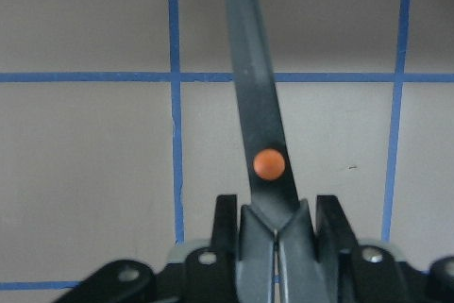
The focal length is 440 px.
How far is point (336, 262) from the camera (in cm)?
12.5
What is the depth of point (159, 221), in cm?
48.2
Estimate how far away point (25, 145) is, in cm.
45.9
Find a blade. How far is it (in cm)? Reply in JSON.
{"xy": [274, 197], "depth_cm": 14.1}
